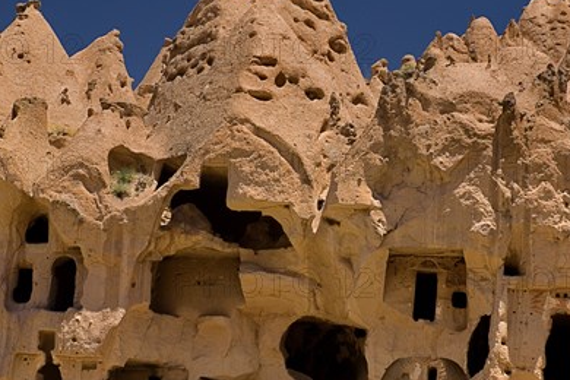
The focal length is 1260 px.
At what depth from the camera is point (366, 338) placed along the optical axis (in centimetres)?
2823

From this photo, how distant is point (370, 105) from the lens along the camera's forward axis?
106ft

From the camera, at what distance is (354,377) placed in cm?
3148

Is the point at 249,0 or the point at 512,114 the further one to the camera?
the point at 249,0

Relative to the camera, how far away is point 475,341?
2764cm

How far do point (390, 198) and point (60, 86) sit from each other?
12.0 m

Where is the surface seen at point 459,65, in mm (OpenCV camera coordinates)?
(3895, -2788, 28133)

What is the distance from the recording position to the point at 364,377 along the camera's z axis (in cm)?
3026

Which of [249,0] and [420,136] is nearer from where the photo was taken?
[420,136]

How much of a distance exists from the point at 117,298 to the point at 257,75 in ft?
20.1

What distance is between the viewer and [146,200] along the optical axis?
28.6 meters

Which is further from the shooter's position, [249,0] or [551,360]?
[249,0]

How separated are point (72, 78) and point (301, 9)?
6990 mm

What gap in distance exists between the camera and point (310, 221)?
2774cm

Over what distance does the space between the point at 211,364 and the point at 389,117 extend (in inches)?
281

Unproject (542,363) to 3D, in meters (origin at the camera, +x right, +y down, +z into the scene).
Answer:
(5.20, 3.49, 25.31)

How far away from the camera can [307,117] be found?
29287mm

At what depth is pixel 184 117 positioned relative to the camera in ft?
98.2

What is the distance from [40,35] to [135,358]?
36.6 feet

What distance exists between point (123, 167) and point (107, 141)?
784 millimetres

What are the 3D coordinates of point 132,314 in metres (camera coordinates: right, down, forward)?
(-3.48, 2.85, 28.86)
